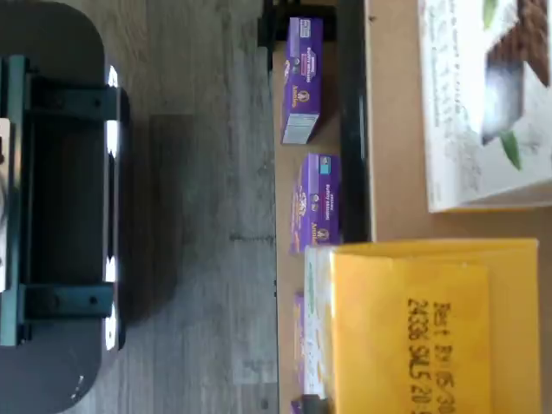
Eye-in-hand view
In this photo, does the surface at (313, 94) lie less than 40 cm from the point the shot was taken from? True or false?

false

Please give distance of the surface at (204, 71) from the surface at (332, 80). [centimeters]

25.8

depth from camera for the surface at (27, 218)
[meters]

0.613

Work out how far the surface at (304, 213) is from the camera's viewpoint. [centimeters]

76.7

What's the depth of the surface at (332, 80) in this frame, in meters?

0.992

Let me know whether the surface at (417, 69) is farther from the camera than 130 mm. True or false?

true

